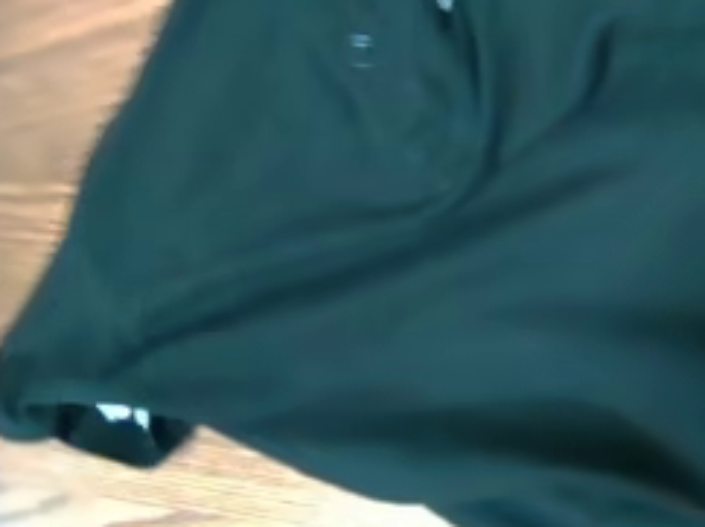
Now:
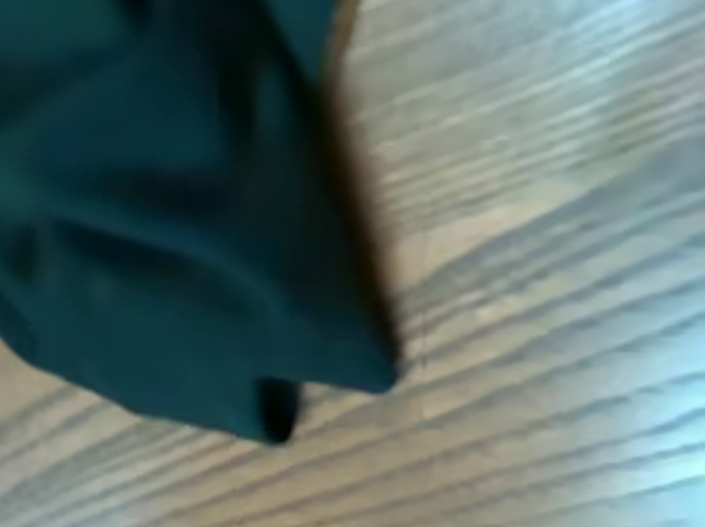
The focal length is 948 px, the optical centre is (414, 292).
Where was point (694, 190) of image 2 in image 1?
out of view
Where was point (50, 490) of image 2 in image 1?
out of view
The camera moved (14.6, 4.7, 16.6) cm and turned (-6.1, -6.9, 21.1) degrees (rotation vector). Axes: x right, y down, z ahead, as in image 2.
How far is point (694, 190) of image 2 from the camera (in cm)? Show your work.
Same point in image 1: out of view, so can't triangulate
Depth: about 19.5 cm
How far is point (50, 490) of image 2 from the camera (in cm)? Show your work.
Same point in image 1: out of view, so can't triangulate
Depth: about 32.3 cm
